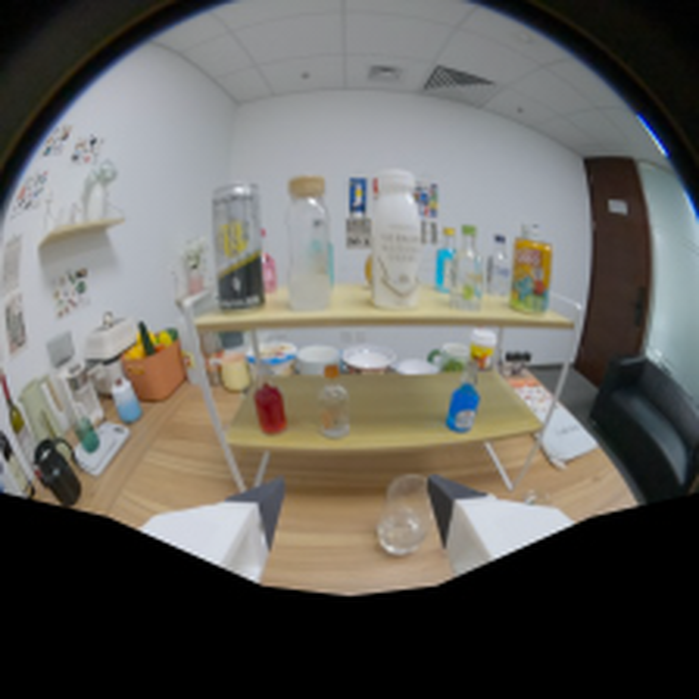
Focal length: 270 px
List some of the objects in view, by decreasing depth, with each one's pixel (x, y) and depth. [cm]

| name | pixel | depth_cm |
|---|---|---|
| orange basket | [151, 379] | 62.9 |
| blue liquid bottle | [444, 257] | 36.2 |
| white bottle | [500, 266] | 35.6 |
| red liquid bottle | [273, 419] | 34.1 |
| blue liquid bottle | [466, 397] | 32.9 |
| small clear glass bottle | [332, 400] | 32.6 |
| clear bottle with lid | [310, 285] | 27.1 |
| small clear glass bottle | [469, 266] | 26.6 |
| clear glass cup | [407, 519] | 26.4 |
| yellow drink can | [532, 273] | 26.2 |
| white bottle | [397, 219] | 24.2 |
| black and silver can | [235, 207] | 23.3 |

